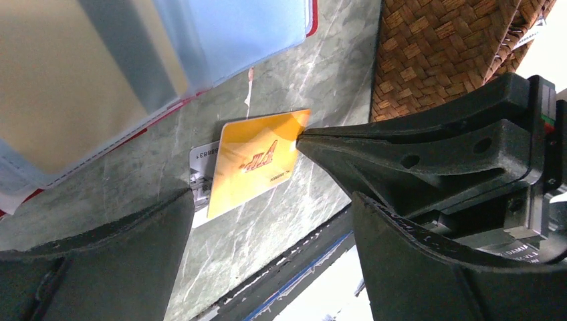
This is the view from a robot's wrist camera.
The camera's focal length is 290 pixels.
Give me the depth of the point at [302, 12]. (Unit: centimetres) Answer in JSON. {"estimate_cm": 13.0}
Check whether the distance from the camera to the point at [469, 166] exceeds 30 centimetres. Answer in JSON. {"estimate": false}
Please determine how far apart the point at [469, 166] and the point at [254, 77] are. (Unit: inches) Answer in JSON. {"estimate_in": 4.1}
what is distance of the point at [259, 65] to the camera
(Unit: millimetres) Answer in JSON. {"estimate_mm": 144}
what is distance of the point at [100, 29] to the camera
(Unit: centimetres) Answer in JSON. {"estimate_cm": 8.0}
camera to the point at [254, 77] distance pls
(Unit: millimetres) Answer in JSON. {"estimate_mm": 146}
